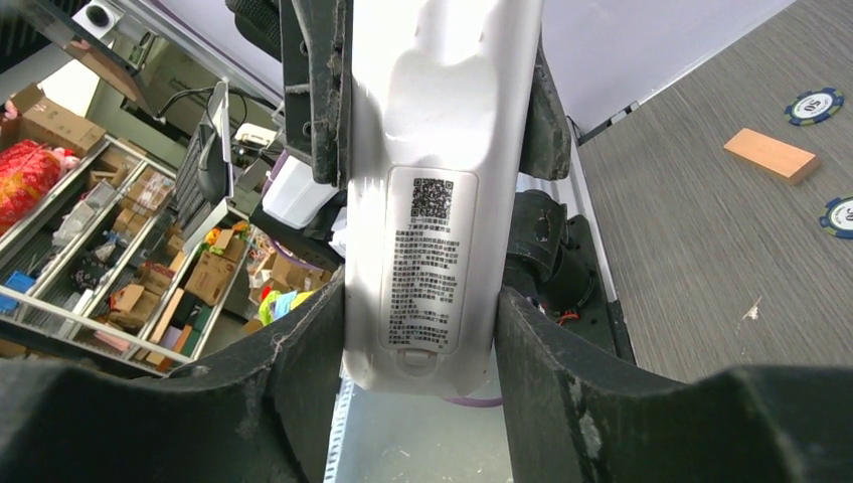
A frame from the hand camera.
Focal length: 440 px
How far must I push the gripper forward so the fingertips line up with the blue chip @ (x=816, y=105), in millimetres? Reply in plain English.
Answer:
Roughly 257 mm.
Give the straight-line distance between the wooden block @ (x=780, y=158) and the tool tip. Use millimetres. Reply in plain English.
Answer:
About 389 mm from the wooden block @ (x=780, y=158).
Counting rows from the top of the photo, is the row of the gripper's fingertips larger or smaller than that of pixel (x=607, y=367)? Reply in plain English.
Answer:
The row number is smaller for the gripper's fingertips.
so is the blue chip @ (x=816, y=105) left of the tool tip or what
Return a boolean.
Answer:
False
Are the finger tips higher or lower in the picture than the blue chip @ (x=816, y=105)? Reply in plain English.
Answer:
The finger tips are lower in the picture.
